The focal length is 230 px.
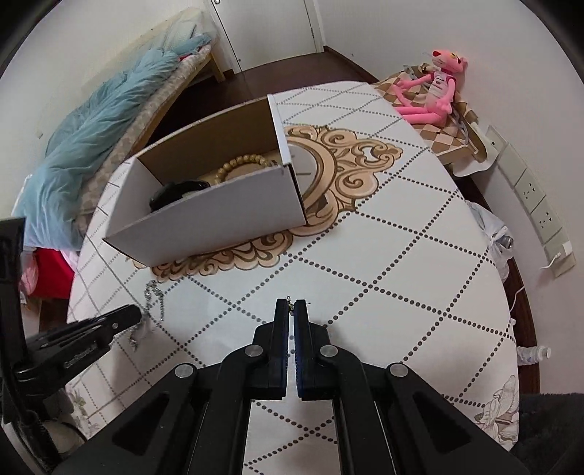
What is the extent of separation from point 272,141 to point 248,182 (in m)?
0.128

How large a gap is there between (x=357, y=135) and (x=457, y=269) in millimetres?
185

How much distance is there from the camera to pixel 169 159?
22.9cm

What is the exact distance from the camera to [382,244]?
0.170 m

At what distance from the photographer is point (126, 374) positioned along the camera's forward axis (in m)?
0.163

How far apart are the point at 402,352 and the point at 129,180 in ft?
1.000

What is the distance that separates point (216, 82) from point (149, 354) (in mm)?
2482

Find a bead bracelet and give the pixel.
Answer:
(240, 162)

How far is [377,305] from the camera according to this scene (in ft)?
0.493

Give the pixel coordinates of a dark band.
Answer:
(175,192)

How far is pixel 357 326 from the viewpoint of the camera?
147mm

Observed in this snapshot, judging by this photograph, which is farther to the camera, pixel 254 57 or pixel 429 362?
pixel 254 57

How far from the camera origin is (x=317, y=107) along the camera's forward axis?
28.2 centimetres

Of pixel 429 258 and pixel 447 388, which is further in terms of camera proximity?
pixel 429 258

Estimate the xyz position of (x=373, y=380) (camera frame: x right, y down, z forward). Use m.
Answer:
(0.029, 0.046, 0.065)

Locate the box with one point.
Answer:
(219, 212)

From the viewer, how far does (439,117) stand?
50.2 cm

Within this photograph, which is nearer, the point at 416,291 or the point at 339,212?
the point at 416,291

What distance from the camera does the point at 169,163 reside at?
0.764 ft

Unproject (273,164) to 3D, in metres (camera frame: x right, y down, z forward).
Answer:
(-0.019, -0.093, 0.238)
